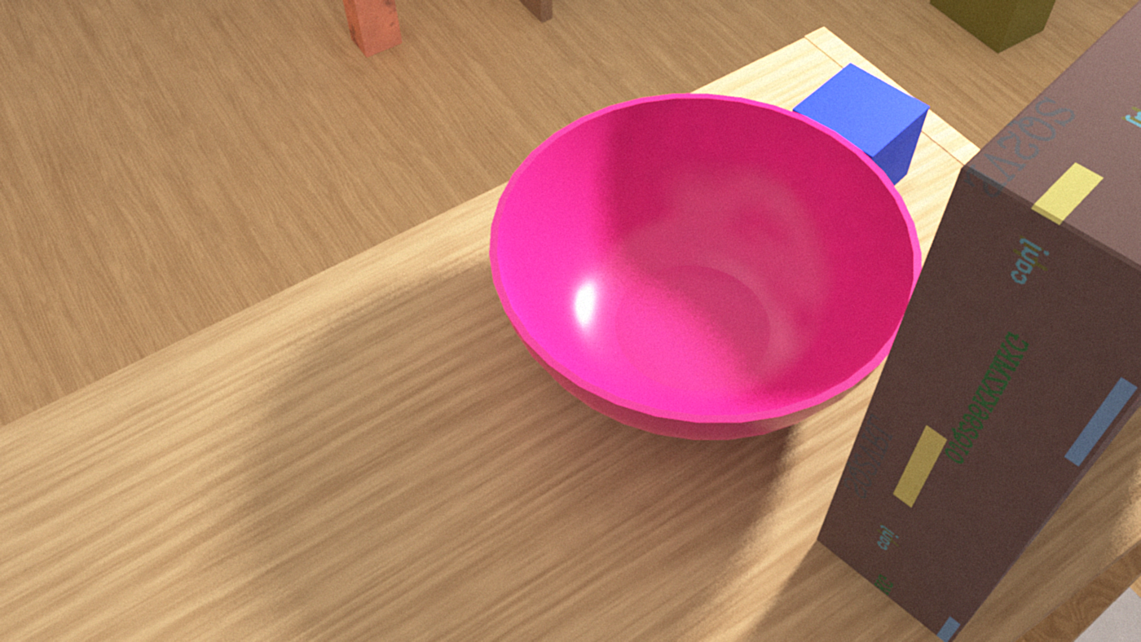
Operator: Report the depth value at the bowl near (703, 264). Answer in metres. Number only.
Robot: 0.47
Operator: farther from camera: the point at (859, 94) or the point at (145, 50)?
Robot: point at (145, 50)
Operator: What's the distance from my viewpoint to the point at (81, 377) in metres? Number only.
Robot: 2.03
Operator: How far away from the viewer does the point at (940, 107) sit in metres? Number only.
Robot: 2.43
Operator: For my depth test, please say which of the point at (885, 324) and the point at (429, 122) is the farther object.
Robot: point at (429, 122)
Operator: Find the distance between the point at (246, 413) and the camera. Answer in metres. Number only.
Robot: 0.44
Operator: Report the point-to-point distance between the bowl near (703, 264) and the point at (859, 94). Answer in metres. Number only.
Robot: 0.10
